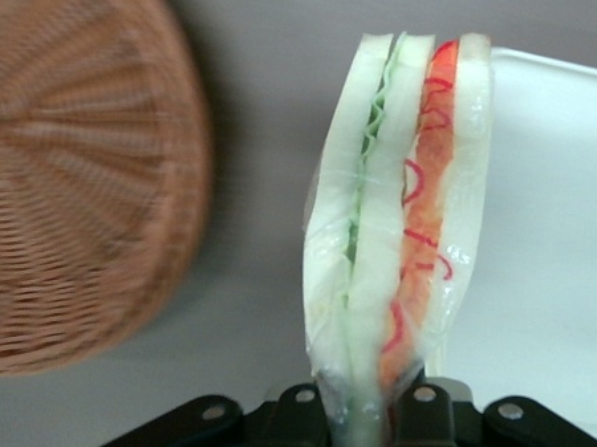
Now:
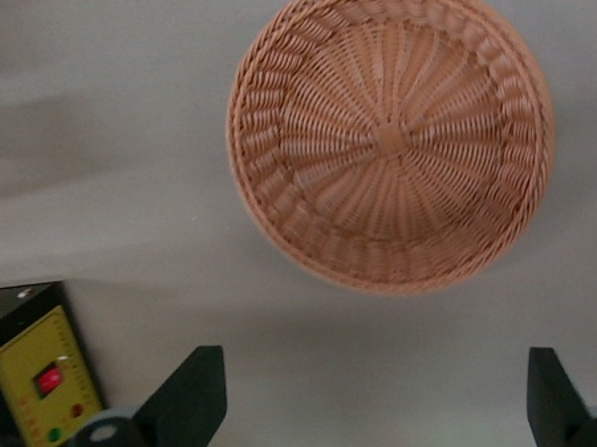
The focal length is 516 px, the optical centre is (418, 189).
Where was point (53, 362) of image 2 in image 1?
out of view
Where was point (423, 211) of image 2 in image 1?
[18, 247]
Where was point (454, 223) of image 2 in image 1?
[62, 280]
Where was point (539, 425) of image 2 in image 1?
on the gripper
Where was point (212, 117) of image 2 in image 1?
out of view
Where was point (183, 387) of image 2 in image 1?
on the gripper
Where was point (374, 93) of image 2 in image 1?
out of view
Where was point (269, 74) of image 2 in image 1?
out of view
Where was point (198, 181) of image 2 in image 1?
out of view
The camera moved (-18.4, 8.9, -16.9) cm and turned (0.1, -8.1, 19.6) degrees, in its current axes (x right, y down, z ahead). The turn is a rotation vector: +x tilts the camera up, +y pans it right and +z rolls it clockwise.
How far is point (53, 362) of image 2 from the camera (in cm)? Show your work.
Match in image 1: out of view, so can't triangulate
Depth by eye ≈ 54.1 cm
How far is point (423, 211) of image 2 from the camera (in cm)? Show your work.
Match in image 1: (18, 247)
Lens distortion: small
With the camera's turn undone = (18, 247) rotated by (-0.1, 8.1, -19.6) degrees = (160, 351)
Shift in x = 160 - 423 = -263 px
Pixels from centre = 160 - 418 = -258 px
Depth = (focal length · move right - pixels from centre · move ahead) / shift = (516 · (-18.4) - (-258) · (-16.9)) / (-263) = (-9494.4 - 4360.2) / (-263) = -13854.6 / (-263) = 52.7 cm
